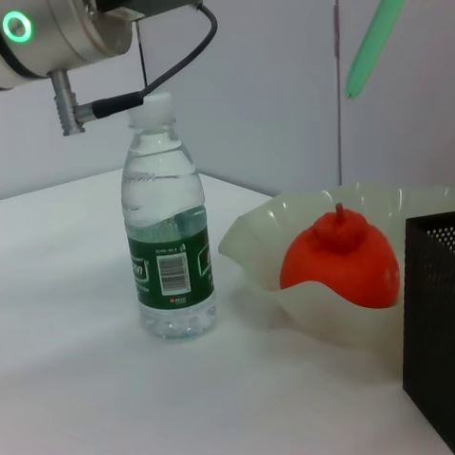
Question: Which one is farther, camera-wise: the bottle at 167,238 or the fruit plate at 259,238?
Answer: The fruit plate

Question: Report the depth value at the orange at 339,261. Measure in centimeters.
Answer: 41.5 cm

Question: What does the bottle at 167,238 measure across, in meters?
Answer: 0.058 m

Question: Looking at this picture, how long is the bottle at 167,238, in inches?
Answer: 7.0 in

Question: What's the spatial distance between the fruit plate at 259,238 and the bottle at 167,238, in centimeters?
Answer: 11.9 cm

